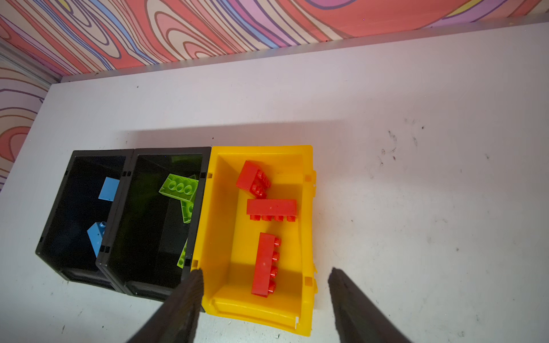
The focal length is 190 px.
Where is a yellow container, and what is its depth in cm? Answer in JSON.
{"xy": [227, 236], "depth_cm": 25.5}
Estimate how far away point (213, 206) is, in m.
0.221
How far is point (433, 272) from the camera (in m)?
0.211
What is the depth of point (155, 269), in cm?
28.9
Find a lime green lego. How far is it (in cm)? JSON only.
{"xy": [180, 187], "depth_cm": 27.9}
